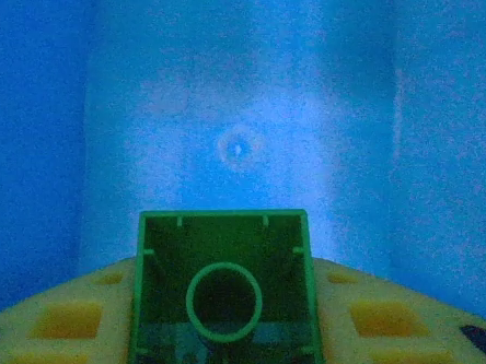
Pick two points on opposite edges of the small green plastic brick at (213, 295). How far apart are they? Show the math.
True size: about 3.0 cm
Edge pixels: (135, 295), (314, 295)
Size in the image = 314 - 135 = 179 px
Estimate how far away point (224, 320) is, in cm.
9.3
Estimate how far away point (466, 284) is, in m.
0.12
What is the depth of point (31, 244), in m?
0.13
